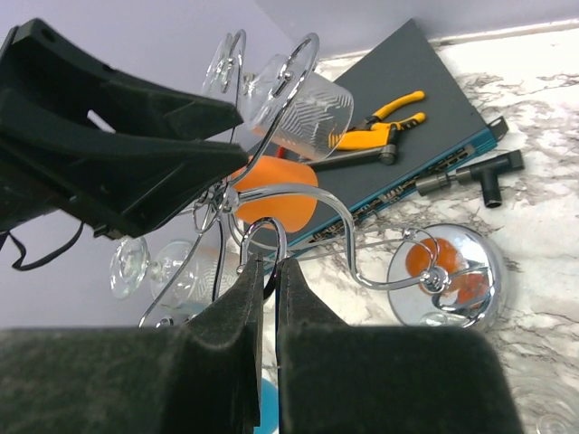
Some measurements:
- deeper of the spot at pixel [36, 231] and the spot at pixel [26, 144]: the spot at pixel [36, 231]
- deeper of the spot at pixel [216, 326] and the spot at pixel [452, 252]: the spot at pixel [452, 252]
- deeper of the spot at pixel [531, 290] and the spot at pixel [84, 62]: the spot at pixel [531, 290]
